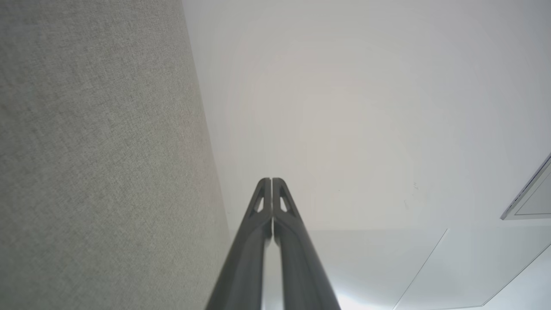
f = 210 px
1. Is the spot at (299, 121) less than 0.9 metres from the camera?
Yep.
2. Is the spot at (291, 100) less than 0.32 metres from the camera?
Nope.
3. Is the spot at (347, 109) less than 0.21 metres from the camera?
Nope.
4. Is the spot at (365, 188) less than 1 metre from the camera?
Yep.
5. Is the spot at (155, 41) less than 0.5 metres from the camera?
Yep.
